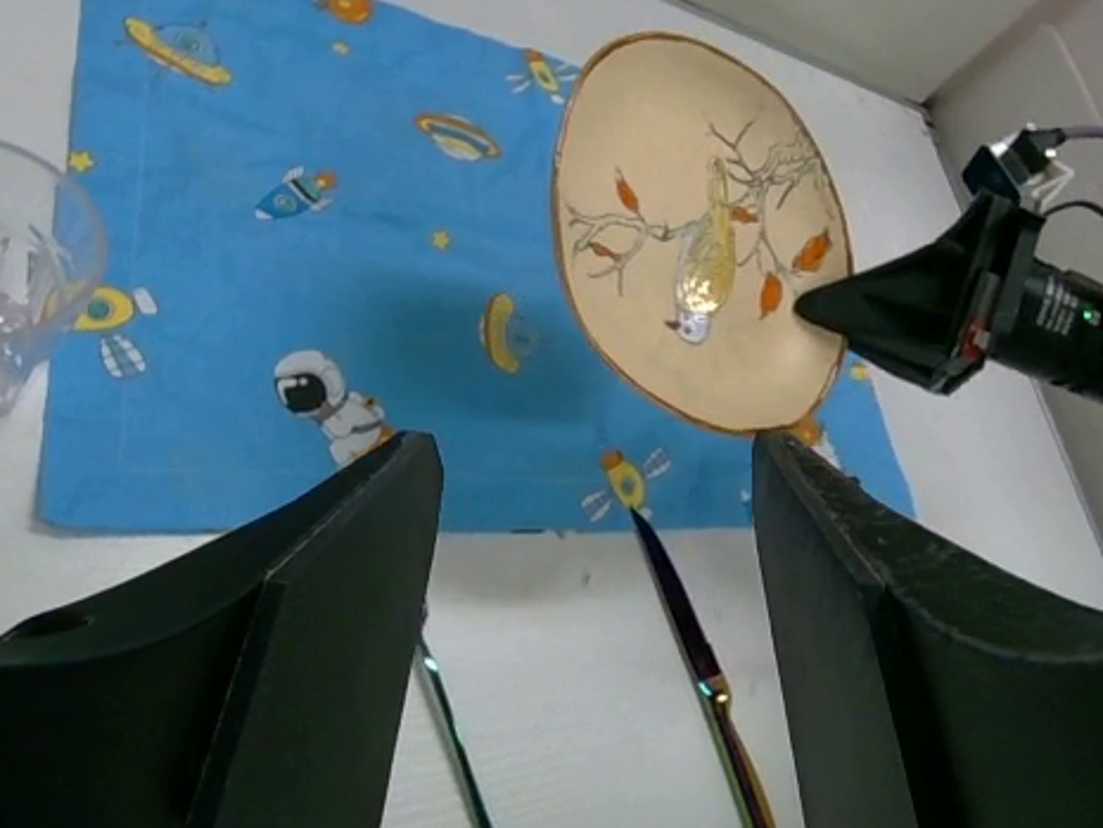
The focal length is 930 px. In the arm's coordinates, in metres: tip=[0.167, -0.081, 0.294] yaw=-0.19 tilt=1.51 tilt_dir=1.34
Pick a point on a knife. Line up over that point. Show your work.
Knife: at (696, 646)
Where the gripper would land: (183, 756)
Offset right in the image ~ 0.249 m
Offset up in the image ~ 0.083 m
Image right, in the arm's axes = (cos(yaw), sin(yaw)) = (cos(-0.19), sin(-0.19)) = (0.982, -0.189)
Image up, in the arm's axes = (-sin(yaw), cos(yaw)) = (0.189, 0.982)
Move = offset right * image right + offset up * image up = 0.249 * (0.982, -0.189) + 0.083 * (0.189, 0.982) = (0.260, 0.034) m
New position = tip + move = (0.167, -0.081) + (0.260, 0.034) = (0.427, -0.047) m
Length of the move = sqrt(0.260**2 + 0.034**2) = 0.262 m
Lined up already (within 0.02 m)? 0.262 >= 0.02, so no
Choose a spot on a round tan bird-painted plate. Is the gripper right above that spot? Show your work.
Round tan bird-painted plate: at (696, 207)
Where the gripper would land: (183, 756)
Offset right in the image ~ 0.149 m
Offset up in the image ~ 0.247 m
Image right, in the arm's axes = (cos(yaw), sin(yaw)) = (cos(-0.19), sin(-0.19)) = (0.982, -0.189)
Image up, in the arm's axes = (-sin(yaw), cos(yaw)) = (0.189, 0.982)
Move = offset right * image right + offset up * image up = 0.149 * (0.982, -0.189) + 0.247 * (0.189, 0.982) = (0.193, 0.214) m
New position = tip + move = (0.167, -0.081) + (0.193, 0.214) = (0.360, 0.133) m
Length of the move = sqrt(0.193**2 + 0.214**2) = 0.288 m
Lined up (within 0.02 m)? 0.288 >= 0.02, so no
